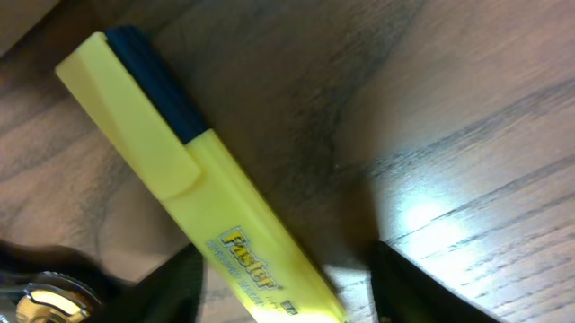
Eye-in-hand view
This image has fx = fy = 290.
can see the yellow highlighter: Y
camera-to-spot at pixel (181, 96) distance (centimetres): 8.2
